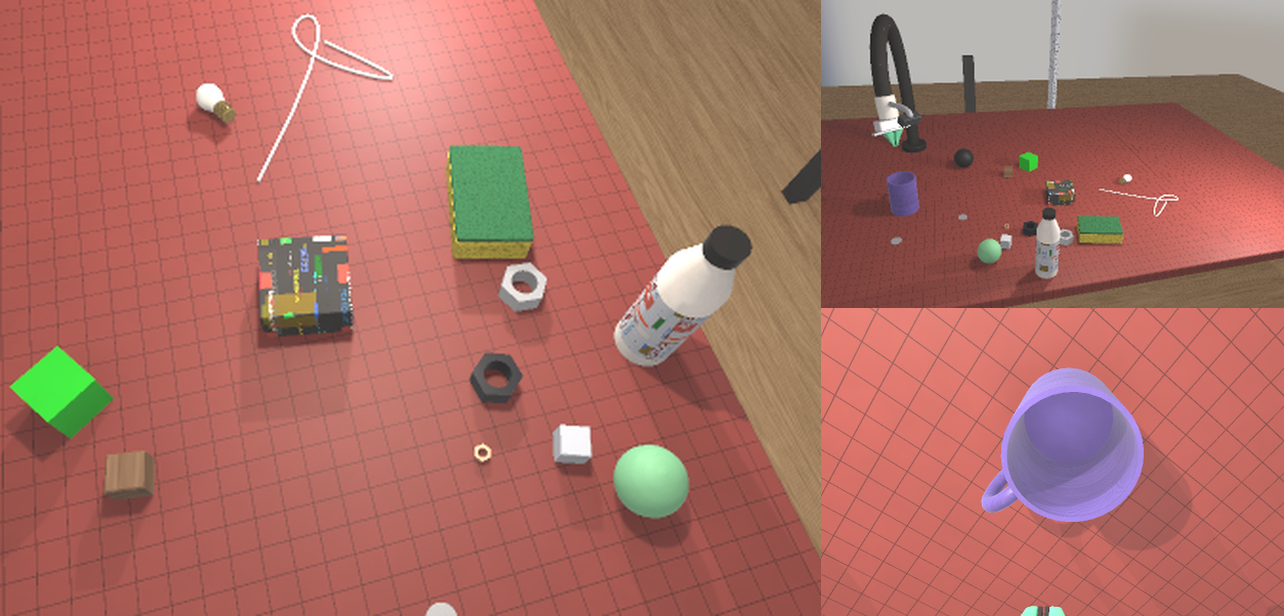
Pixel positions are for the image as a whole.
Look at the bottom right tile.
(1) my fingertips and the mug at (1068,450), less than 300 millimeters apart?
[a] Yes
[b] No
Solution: [a]
